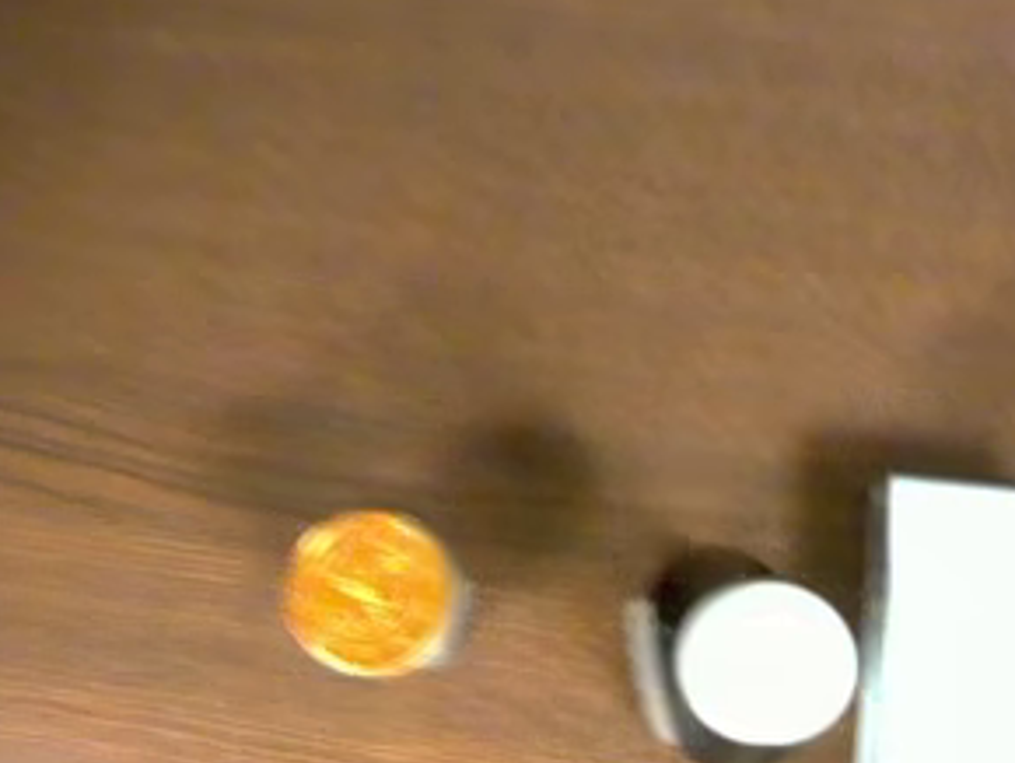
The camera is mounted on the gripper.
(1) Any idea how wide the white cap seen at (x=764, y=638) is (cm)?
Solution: 3.3 cm.
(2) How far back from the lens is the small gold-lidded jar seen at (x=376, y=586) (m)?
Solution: 0.278 m.
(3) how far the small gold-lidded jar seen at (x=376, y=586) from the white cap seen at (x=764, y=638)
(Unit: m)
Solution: 0.103 m.
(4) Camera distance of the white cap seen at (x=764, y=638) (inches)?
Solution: 8.3 in.
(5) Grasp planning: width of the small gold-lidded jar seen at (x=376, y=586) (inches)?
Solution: 1.8 in.
